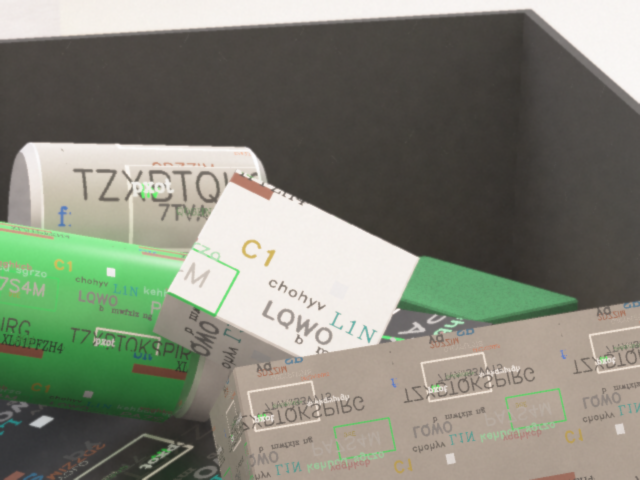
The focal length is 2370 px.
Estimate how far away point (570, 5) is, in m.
4.011
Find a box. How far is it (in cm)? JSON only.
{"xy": [280, 281], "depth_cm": 94.6}
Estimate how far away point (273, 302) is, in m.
0.939
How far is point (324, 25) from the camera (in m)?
1.237
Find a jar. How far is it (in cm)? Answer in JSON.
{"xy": [95, 329], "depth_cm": 95.1}
